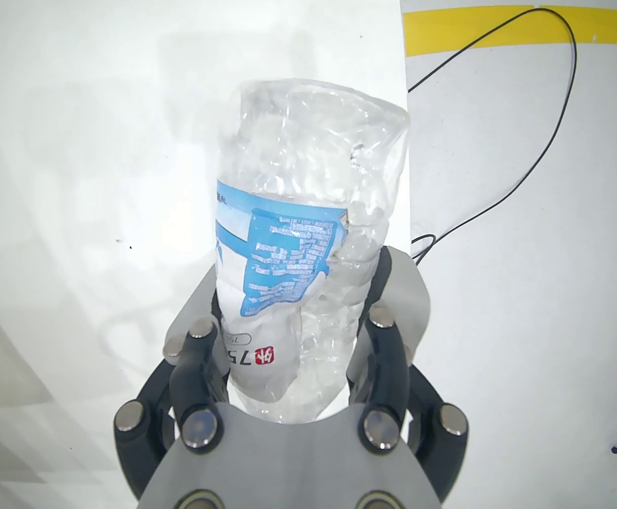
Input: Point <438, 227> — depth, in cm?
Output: 75.3 cm
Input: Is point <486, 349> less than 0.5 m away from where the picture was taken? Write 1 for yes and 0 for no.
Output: 0
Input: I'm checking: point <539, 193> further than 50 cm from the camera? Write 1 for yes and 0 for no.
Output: 1
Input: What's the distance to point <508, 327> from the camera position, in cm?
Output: 92.3 cm
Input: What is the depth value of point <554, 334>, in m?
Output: 0.954 m
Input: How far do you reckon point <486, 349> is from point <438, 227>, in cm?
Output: 56.7 cm
